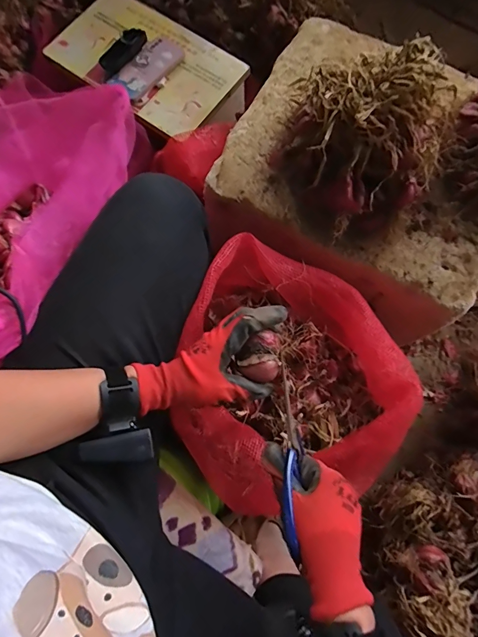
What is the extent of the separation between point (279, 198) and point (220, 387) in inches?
12.88

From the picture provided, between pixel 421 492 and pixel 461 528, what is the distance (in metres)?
0.086

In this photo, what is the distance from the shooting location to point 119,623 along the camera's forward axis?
0.255m

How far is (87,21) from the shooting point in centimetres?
81.3

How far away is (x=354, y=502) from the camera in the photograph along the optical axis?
0.362 m

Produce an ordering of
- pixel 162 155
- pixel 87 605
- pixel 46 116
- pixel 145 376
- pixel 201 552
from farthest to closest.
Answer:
pixel 162 155 → pixel 46 116 → pixel 201 552 → pixel 145 376 → pixel 87 605

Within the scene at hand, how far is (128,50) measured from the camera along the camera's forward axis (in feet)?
2.536

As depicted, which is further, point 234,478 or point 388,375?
point 234,478

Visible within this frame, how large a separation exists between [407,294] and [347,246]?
11.6 centimetres

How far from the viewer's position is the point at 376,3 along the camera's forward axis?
3.333 ft

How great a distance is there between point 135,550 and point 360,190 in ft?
1.612

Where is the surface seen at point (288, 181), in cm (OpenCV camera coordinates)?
(7.6, -21.2, 58.0)

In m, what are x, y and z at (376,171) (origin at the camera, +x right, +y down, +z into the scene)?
(0.184, -0.196, 0.501)

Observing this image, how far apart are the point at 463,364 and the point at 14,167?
35.67 inches

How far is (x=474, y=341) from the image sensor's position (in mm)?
828

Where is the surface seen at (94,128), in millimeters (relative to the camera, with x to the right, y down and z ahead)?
(-187, -247, 488)

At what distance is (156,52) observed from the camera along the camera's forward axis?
78.1 centimetres

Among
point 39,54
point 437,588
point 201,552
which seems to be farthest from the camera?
point 39,54

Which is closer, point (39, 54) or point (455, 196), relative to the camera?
point (455, 196)

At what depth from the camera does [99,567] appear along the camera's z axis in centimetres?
27.8

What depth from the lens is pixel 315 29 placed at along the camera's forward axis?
65.3 centimetres

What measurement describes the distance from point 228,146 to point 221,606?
0.630 meters
